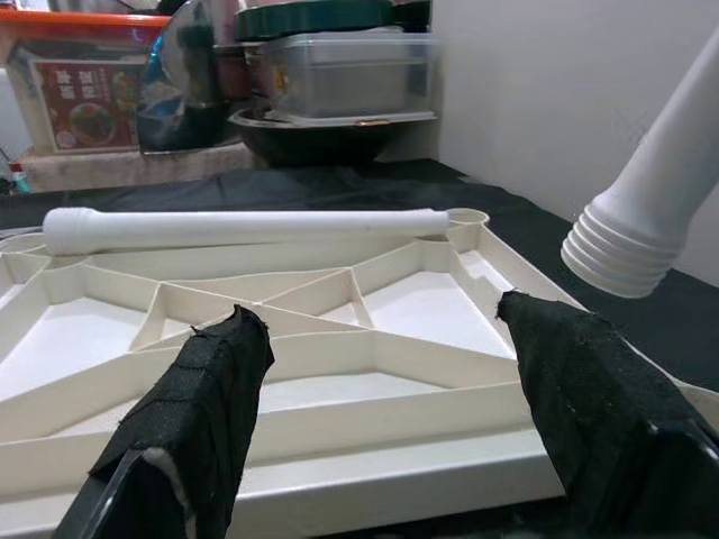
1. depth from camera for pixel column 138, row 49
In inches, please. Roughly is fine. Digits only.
31
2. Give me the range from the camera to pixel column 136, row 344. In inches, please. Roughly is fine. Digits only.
9
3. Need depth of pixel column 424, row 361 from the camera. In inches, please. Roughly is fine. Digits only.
9
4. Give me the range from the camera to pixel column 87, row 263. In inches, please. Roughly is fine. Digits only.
12
